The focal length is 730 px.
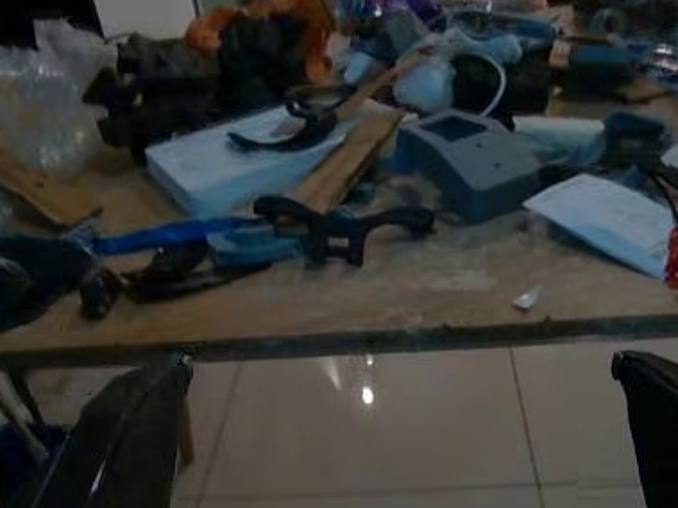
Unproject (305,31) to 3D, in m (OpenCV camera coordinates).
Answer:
(-0.034, -0.225, 0.742)

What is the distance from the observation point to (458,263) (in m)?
0.43

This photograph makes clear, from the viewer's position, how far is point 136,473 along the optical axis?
0.08m

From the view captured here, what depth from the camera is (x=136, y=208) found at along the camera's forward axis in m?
0.56

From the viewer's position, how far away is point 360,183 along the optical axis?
0.51m

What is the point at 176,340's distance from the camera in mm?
389

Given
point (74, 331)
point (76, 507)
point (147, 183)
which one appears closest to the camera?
point (76, 507)

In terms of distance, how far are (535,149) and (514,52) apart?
185 millimetres

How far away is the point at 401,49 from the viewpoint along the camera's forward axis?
74.2 cm

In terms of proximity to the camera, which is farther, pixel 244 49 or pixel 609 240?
pixel 244 49

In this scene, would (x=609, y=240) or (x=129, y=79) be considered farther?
(x=129, y=79)

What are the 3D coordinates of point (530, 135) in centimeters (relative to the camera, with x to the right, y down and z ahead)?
(13.2, -8.2, 50.1)

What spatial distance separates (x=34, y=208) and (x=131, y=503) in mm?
517

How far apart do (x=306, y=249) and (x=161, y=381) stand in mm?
351

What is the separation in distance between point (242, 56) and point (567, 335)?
0.44m

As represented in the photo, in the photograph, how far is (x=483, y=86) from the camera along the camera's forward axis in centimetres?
60.2

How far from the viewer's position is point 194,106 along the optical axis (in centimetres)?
62.7
